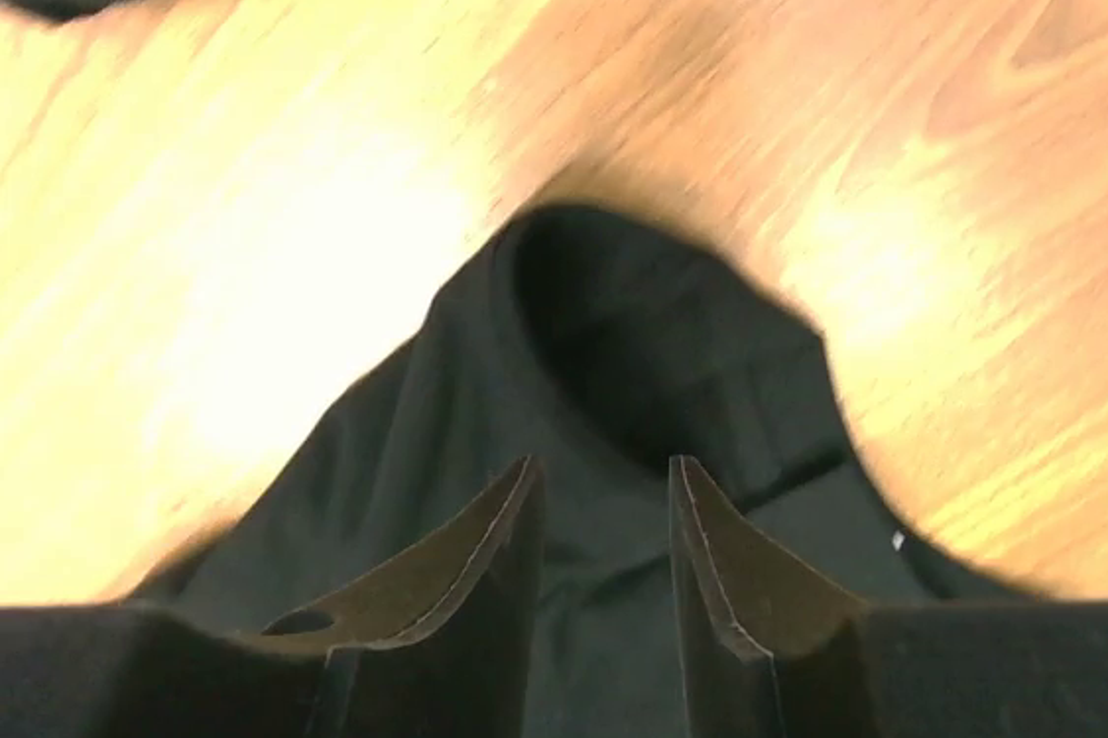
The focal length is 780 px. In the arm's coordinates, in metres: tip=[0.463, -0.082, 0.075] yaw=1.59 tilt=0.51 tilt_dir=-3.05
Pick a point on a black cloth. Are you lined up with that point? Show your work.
Black cloth: pixel (601, 349)
Going straight down, the gripper lands at: (618, 381)
Error right in the picture ≈ -0.004 m
Error up in the picture ≈ 0.008 m
Picture right, in the arm's axes = (cos(yaw), sin(yaw)) = (cos(1.59), sin(1.59)) = (-0.019, 1.000)
Picture up, in the arm's axes = (-sin(yaw), cos(yaw)) = (-1.000, -0.019)
Move = error right · picture right + error up · picture up = -0.004 · (-0.019, 1.000) + 0.008 · (-1.000, -0.019) = (-0.008, -0.004) m
New position = tip + move = (0.463, -0.082) + (-0.008, -0.004) = (0.455, -0.086) m
Length of the move = √((-0.008)² + (-0.004)²) = 0.009 m
Lined up (within 0.02 m)? 0.009 < 0.02, so yes
